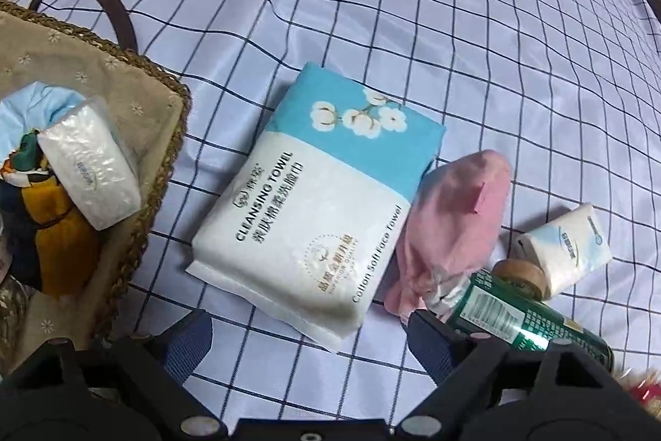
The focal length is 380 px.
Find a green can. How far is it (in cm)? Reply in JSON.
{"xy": [525, 322], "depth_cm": 19.1}
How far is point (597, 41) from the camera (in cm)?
29.4
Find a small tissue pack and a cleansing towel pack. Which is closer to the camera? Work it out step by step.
Small tissue pack: at (566, 246), depth ≈ 21.6 cm
Cleansing towel pack: at (317, 207), depth ≈ 19.2 cm
Comparison: 19.2 < 21.6
Closer: cleansing towel pack
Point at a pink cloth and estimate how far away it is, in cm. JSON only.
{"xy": [451, 222], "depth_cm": 19.1}
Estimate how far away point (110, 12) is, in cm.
14.5
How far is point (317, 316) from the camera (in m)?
0.19
